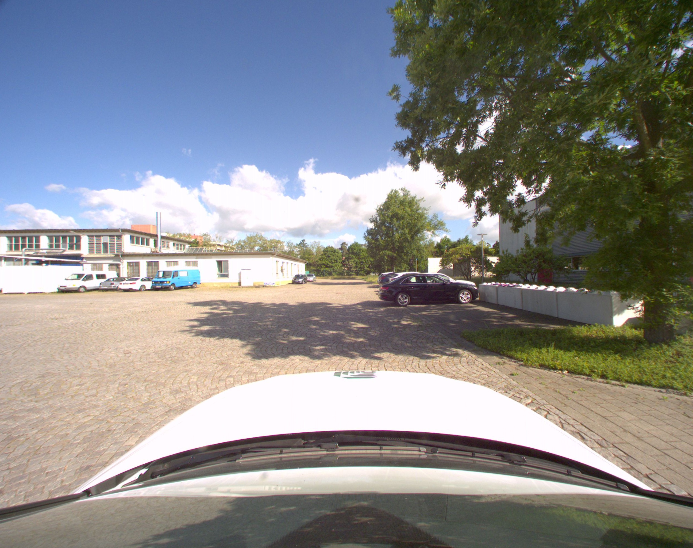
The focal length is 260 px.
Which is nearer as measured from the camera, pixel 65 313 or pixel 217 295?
pixel 65 313

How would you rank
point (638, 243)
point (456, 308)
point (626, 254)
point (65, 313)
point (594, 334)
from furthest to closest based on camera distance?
point (65, 313) > point (456, 308) > point (594, 334) > point (626, 254) > point (638, 243)

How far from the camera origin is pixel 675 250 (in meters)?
3.95

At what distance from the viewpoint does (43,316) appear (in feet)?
36.0

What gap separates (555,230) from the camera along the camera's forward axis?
5709 millimetres

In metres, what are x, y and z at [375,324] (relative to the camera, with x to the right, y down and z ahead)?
(0.75, 1.59, 8.03)

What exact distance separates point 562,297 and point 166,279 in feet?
99.9

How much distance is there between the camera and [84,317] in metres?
10.8

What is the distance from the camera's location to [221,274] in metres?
32.3

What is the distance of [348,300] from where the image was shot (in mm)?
16062

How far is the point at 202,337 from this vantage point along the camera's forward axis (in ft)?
22.9

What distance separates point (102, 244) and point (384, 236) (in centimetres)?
3538

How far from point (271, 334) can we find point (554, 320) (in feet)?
26.2

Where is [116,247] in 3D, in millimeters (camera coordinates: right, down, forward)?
(-29571, -3166, 32675)

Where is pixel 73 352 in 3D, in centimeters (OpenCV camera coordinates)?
(-611, 174, 570)

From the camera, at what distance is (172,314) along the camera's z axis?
11.8m

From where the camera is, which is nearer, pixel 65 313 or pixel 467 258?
pixel 65 313

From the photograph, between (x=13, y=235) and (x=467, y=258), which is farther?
(x=13, y=235)

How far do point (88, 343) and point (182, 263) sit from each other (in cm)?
2937

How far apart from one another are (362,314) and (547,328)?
5834 millimetres

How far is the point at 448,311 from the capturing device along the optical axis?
32.4 feet

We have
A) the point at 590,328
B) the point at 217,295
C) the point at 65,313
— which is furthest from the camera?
the point at 217,295

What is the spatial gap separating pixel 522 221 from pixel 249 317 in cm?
1014
